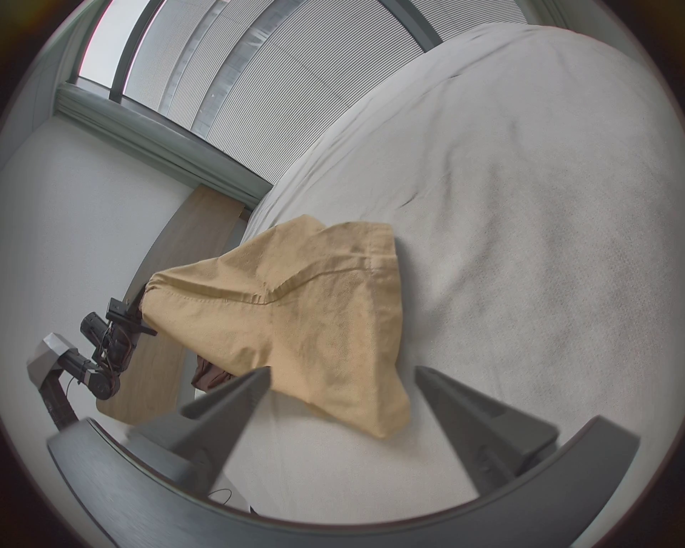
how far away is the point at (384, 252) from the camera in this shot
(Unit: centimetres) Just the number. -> 14.9
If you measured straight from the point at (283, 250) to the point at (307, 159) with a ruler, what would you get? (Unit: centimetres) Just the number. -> 74.4
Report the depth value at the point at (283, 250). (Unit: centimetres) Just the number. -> 24.0
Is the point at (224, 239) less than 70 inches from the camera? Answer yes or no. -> yes
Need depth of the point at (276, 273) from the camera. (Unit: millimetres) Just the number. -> 233
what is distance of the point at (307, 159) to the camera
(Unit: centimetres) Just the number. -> 77.5
